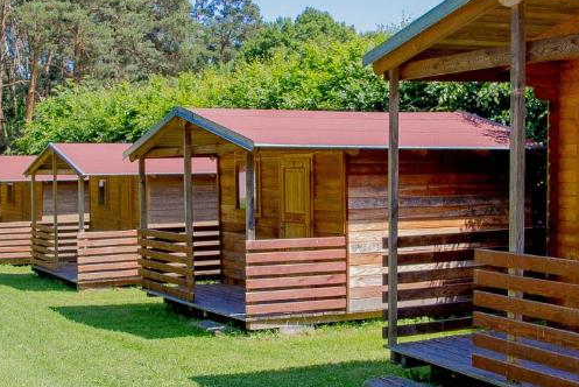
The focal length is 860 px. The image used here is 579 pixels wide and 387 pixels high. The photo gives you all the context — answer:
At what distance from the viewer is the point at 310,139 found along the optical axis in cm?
1125

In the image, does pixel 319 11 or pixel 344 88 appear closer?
pixel 344 88

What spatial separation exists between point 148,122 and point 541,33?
18887 mm

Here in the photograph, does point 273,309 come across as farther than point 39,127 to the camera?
No

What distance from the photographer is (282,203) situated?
44.6 ft

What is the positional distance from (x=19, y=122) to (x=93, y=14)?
6.83 m

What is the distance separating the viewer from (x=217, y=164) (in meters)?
15.8

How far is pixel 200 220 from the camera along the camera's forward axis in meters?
19.0

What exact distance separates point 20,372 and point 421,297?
14.7 feet

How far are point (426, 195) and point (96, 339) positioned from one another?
4.91m

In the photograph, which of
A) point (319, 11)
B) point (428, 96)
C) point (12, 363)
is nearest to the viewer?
point (12, 363)

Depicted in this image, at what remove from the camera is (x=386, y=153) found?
11.8 metres

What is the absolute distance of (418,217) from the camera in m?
12.0

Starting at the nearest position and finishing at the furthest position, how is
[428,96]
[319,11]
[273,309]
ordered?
[273,309] → [428,96] → [319,11]

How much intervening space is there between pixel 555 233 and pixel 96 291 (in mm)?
9355

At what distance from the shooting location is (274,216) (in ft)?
45.5

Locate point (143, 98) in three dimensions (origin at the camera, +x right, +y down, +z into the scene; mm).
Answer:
(-4620, -3001, 27166)

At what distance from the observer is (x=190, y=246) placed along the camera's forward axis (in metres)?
12.7

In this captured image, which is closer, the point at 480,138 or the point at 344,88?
the point at 480,138

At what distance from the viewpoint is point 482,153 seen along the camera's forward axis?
12.5m

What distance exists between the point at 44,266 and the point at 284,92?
22.2ft

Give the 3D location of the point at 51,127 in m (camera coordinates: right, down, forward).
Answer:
(-9.32, -2.58, 33.43)

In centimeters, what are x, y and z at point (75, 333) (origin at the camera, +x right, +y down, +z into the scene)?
(-289, 189, 1144)
